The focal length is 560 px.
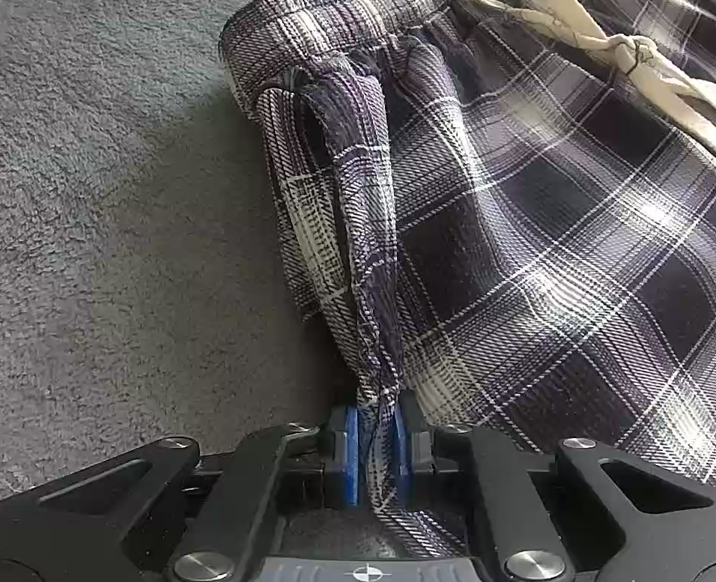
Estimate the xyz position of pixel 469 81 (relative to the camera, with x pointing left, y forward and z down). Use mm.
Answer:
(-43, 202, -81)

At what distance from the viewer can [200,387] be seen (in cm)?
14.7

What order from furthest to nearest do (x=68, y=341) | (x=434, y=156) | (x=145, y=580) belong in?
(x=434, y=156), (x=68, y=341), (x=145, y=580)

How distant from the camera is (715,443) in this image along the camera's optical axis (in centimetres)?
14.7

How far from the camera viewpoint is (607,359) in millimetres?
148

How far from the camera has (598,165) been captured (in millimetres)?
196

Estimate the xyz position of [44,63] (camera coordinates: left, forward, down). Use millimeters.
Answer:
(129, 190, -92)

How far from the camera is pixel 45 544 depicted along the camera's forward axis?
6.0 centimetres

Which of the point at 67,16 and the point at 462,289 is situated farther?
the point at 67,16

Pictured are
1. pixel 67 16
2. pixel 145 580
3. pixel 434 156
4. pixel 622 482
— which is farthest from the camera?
pixel 67 16

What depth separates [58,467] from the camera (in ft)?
0.42

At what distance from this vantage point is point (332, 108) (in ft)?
0.50

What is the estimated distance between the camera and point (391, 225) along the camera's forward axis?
0.515ft

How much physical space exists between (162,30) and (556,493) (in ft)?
0.73

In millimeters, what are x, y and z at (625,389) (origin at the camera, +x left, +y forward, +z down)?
(-76, 145, 28)

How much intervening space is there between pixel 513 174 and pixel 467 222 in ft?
0.12

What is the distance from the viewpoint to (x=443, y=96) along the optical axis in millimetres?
181

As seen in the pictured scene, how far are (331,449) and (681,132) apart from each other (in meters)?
0.20

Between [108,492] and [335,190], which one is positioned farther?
[335,190]

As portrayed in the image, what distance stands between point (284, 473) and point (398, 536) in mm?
54

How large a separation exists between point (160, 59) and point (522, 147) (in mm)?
144

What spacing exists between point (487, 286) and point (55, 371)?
12.5cm
